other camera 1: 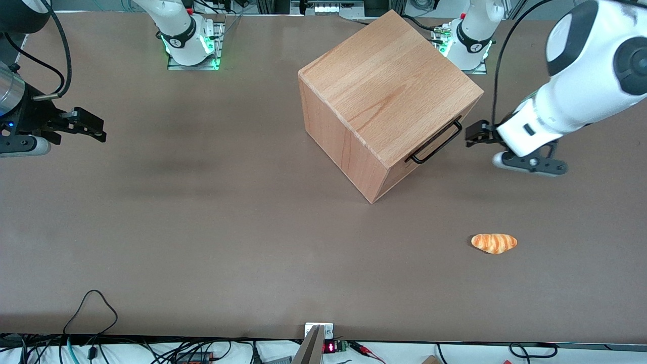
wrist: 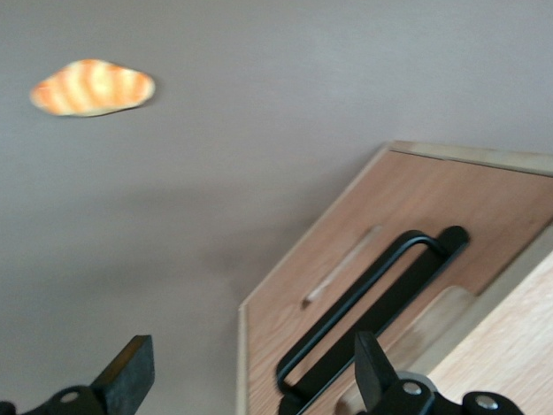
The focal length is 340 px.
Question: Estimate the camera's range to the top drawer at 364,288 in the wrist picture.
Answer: 0.258 meters.

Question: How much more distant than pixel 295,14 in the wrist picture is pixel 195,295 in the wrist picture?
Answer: 0.076 meters.

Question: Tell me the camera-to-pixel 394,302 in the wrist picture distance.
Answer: 0.256 meters.

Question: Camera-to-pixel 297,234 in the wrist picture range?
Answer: 0.504 meters.

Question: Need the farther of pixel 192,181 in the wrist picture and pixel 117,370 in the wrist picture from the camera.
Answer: Pixel 192,181 in the wrist picture.

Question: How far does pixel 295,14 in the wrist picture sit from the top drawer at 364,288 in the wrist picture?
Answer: 0.355 meters.

